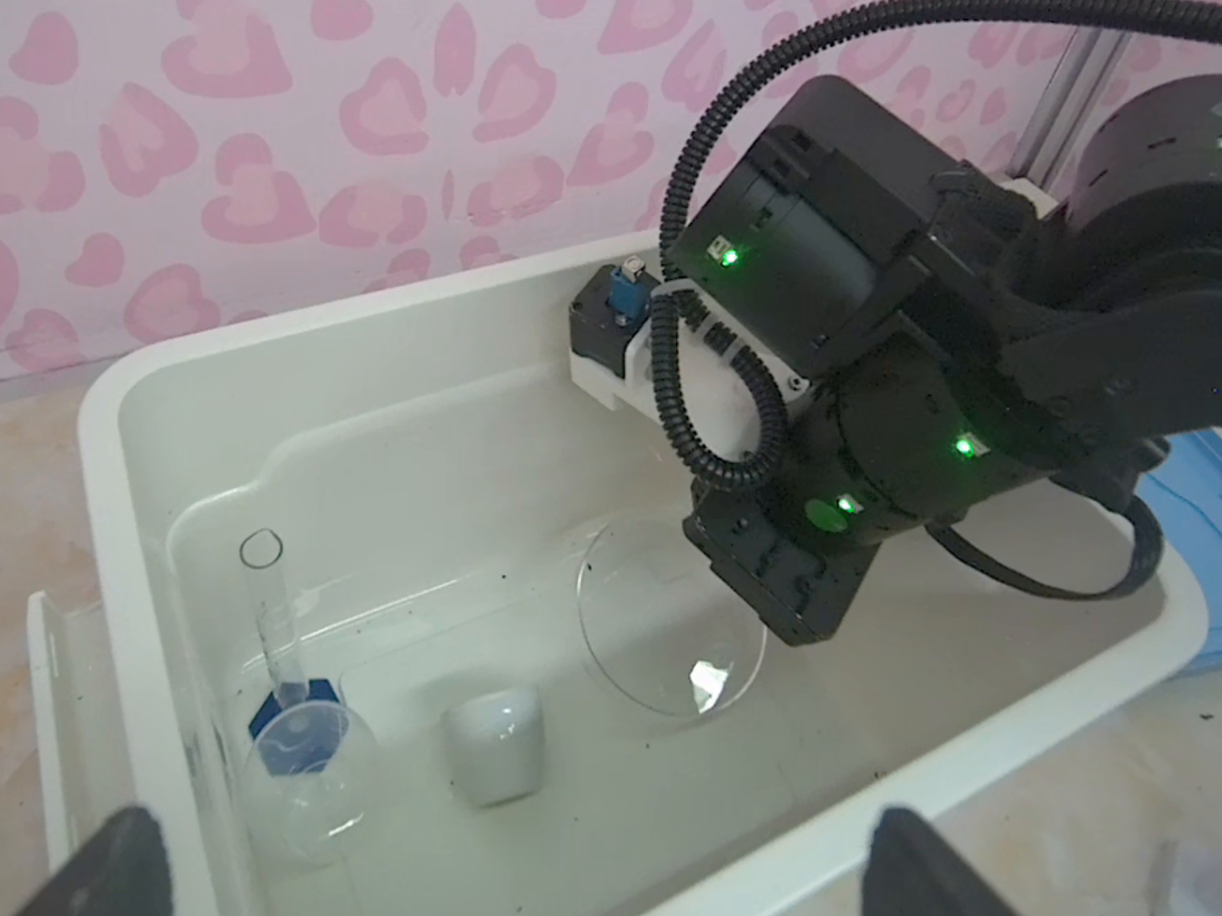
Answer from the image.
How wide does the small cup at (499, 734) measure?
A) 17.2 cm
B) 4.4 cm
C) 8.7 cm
B

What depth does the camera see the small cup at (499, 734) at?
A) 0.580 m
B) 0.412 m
B

